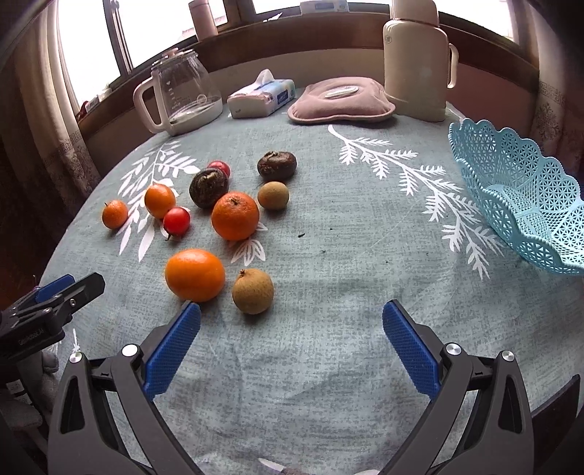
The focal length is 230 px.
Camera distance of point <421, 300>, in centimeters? 12.1
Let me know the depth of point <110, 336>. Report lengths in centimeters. 13.3
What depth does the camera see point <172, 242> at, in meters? 0.196
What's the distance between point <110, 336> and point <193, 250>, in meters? 0.116
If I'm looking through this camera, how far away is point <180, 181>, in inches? 10.6
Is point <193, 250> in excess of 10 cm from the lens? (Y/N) Y
